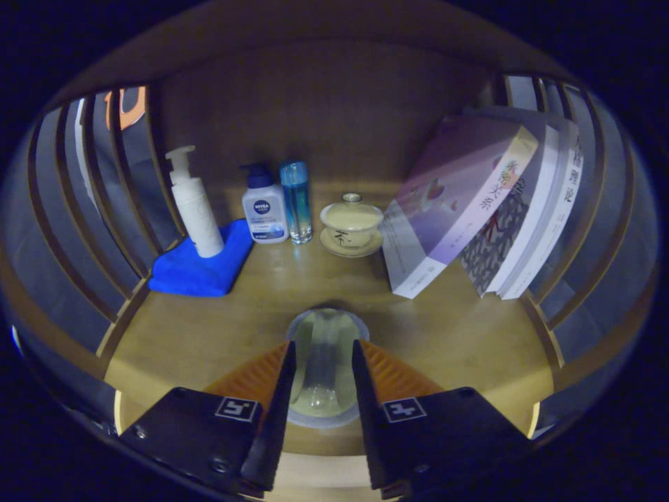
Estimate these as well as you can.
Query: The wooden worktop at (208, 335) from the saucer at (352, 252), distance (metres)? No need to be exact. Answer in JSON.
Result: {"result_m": 0.21}
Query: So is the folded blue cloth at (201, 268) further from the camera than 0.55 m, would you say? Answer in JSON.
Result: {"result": false}
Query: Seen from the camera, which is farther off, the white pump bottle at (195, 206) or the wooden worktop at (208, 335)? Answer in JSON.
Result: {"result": "white pump bottle"}
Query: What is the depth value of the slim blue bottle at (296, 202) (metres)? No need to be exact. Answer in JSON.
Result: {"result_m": 0.28}
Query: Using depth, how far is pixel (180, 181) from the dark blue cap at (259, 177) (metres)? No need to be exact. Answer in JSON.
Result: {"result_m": 0.11}
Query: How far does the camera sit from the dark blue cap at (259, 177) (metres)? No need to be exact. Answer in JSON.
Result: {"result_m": 0.27}
